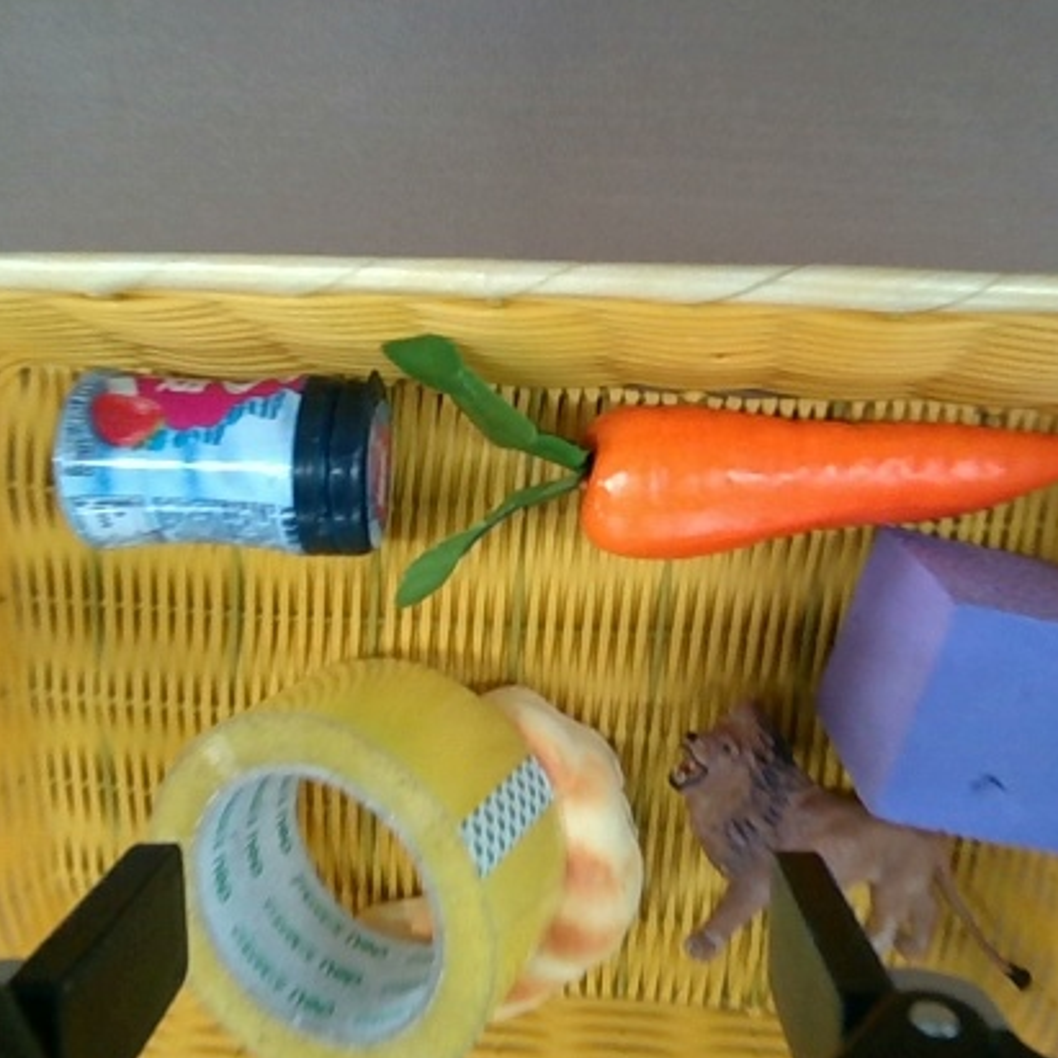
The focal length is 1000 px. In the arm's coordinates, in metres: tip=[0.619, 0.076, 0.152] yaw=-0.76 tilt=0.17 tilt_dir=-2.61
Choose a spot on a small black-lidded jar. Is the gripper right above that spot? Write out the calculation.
Small black-lidded jar: pixel (227, 464)
Going straight down, the gripper lands at: (534, 573)
Offset right in the image ≈ -0.074 m
Offset up in the image ≈ 0.046 m
Image right, in the arm's axes = (cos(yaw), sin(yaw)) = (cos(-0.76), sin(-0.76)) = (0.725, -0.689)
Image up, in the arm's axes = (-sin(yaw), cos(yaw)) = (0.689, 0.725)
Move = offset right × image right + offset up × image up = -0.074 × (0.725, -0.689) + 0.046 × (0.689, 0.725) = (-0.022, 0.084) m
New position = tip + move = (0.619, 0.076) + (-0.022, 0.084) = (0.597, 0.160) m
Distance to move = √((-0.022)² + 0.084²) = 0.087 m
Lined up (within 0.02 m)? 0.087 ≥ 0.02, so no
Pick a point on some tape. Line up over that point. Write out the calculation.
Tape: pixel (361, 879)
Going straight down, the gripper lands at: (534, 573)
Offset right in the image ≈ -0.061 m
Offset up in the image ≈ -0.112 m
Image right, in the arm's axes = (cos(yaw), sin(yaw)) = (cos(-0.76), sin(-0.76)) = (0.725, -0.689)
Image up, in the arm's axes = (-sin(yaw), cos(yaw)) = (0.689, 0.725)
Move = offset right × image right + offset up × image up = -0.061 × (0.725, -0.689) + (-0.112) × (0.689, 0.725) = (-0.121, -0.039) m
New position = tip + move = (0.619, 0.076) + (-0.121, -0.039) = (0.498, 0.037) m
Distance to move = √((-0.121)² + (-0.039)²) = 0.127 m
Lined up before the move (within 0.02 m)? 0.127 ≥ 0.02, so no
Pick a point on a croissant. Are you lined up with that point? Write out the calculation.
Croissant: pixel (583, 848)
Going straight down, the gripper lands at: (534, 573)
Offset right in the image ≈ 0.015 m
Offset up in the image ≈ -0.075 m
Image right, in the arm's axes = (cos(yaw), sin(yaw)) = (cos(-0.76), sin(-0.76)) = (0.725, -0.689)
Image up, in the arm's axes = (-sin(yaw), cos(yaw)) = (0.689, 0.725)
Move = offset right × image right + offset up × image up = 0.015 × (0.725, -0.689) + (-0.075) × (0.689, 0.725) = (-0.041, -0.065) m
New position = tip + move = (0.619, 0.076) + (-0.041, -0.065) = (0.578, 0.011) m
Distance to move = √((-0.041)² + (-0.065)²) = 0.077 m
Lined up (within 0.02 m)? 0.077 ≥ 0.02, so no
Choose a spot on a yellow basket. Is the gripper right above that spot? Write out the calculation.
Yellow basket: pixel (498, 287)
Going straight down, the gripper lands at: (534, 573)
Offset right in the image ≈ -0.003 m
Offset up in the image ≈ 0.089 m
Image right, in the arm's axes = (cos(yaw), sin(yaw)) = (cos(-0.76), sin(-0.76)) = (0.725, -0.689)
Image up, in the arm's axes = (-sin(yaw), cos(yaw)) = (0.689, 0.725)
Move = offset right × image right + offset up × image up = -0.003 × (0.725, -0.689) + 0.089 × (0.689, 0.725) = (0.059, 0.067) m
New position = tip + move = (0.619, 0.076) + (0.059, 0.067) = (0.678, 0.143) m
Distance to move = √(0.059² + 0.067²) = 0.089 m
Lined up (within 0.02 m)? 0.089 ≥ 0.02, so no
